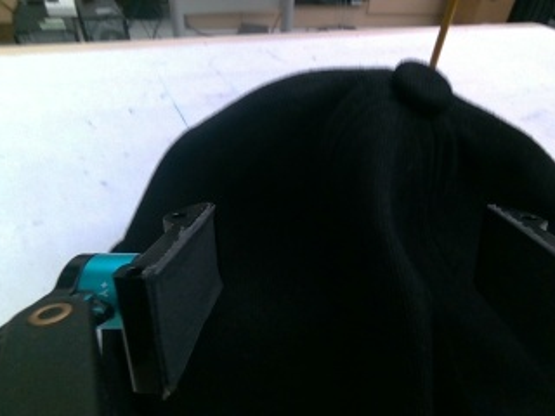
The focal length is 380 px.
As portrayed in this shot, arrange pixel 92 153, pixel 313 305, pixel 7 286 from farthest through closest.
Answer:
pixel 92 153
pixel 7 286
pixel 313 305

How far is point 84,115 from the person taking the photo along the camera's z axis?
288mm

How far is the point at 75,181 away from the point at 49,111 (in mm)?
97

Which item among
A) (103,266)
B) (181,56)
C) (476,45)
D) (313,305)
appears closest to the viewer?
(103,266)

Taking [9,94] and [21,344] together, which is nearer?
[21,344]

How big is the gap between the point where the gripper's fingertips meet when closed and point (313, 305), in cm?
3.2

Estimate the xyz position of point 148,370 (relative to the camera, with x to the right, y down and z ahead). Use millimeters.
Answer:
(-23, 29, 70)

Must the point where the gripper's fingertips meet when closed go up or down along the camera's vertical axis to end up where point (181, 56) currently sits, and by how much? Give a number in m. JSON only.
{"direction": "up", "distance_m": 0.161}

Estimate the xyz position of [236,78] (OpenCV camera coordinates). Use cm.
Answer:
(-3.7, -12.0, 35.2)

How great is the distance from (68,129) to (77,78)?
0.090 m

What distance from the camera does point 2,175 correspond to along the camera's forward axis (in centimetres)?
22.8

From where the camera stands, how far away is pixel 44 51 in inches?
15.77

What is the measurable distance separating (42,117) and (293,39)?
28.8 centimetres

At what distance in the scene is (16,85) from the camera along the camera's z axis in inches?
12.61

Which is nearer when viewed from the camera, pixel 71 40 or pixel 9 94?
pixel 9 94

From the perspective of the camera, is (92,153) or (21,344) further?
(92,153)

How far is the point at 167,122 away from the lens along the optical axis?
0.938 feet

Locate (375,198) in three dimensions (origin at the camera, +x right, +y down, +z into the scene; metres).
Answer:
(0.034, -0.003, 0.127)

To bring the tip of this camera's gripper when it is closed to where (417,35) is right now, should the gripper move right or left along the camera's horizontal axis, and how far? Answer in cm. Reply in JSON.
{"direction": "right", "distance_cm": 17.2}

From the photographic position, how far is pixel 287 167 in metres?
0.146

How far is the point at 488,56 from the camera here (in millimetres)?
449

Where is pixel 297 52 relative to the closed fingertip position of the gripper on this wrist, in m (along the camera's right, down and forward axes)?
(0.002, -0.178, 0.302)

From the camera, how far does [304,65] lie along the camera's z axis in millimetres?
386

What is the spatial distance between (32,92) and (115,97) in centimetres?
6.4

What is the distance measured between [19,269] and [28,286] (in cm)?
1.2

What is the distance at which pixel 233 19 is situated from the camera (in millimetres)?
2492

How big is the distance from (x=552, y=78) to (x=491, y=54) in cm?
8.2
